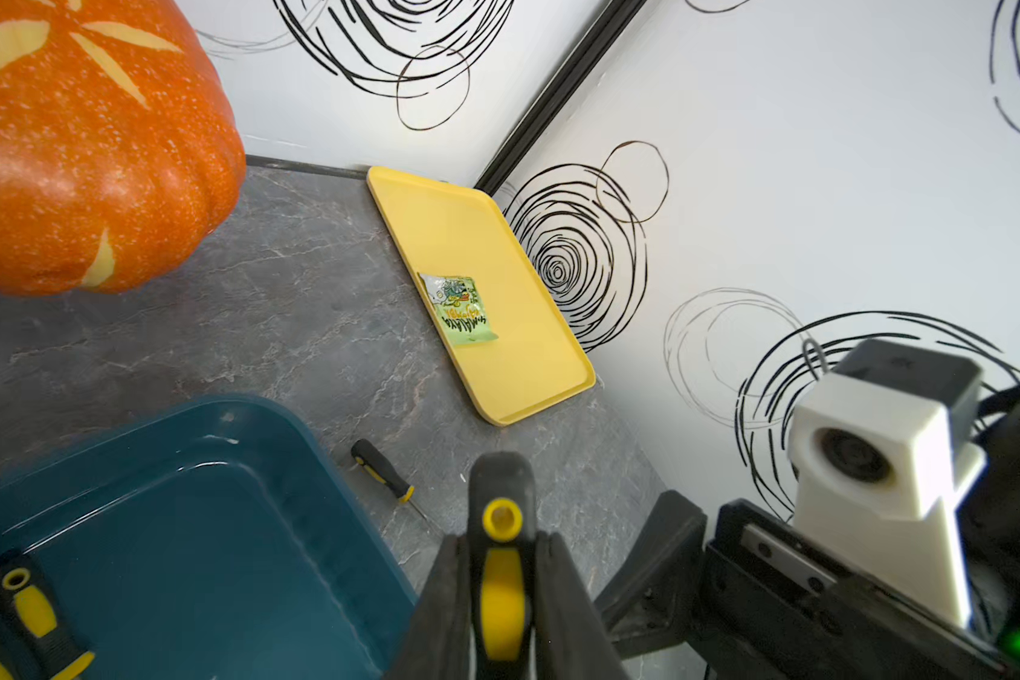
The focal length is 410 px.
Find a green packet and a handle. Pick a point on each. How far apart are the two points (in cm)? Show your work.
Green packet: pixel (454, 295), depth ≈ 52.6 cm
Handle: pixel (365, 454), depth ≈ 33.1 cm
Difference across the image ≈ 14.2 cm
Depth difference = 52.6 − 33.1 = 19.5 cm
Distance = √(difference across the image² + depth difference²) = √(14.2² + 19.5²) = 24.1 cm
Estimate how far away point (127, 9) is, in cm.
24.2
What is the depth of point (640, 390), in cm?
69.5
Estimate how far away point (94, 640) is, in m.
0.202
